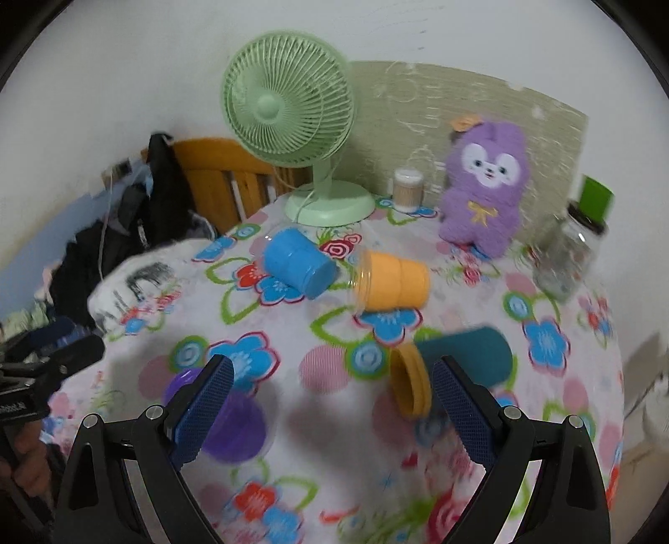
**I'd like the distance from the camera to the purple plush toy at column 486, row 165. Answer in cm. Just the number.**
29.6

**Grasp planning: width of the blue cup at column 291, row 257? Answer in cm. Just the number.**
5.7

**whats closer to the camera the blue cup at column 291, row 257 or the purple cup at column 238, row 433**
purple cup

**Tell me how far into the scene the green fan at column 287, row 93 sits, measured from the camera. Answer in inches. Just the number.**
9.9

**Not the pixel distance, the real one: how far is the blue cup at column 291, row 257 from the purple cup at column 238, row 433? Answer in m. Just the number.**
0.195

